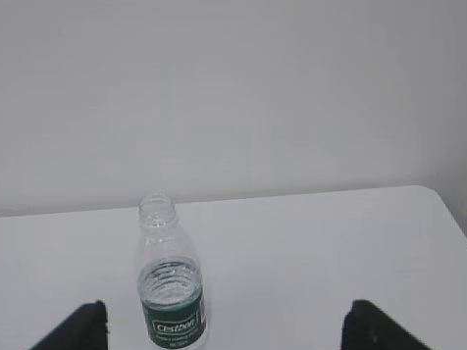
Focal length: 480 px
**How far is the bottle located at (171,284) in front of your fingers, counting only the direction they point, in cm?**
26.3 cm

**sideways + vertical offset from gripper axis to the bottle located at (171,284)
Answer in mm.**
Left by 39 mm, down by 156 mm

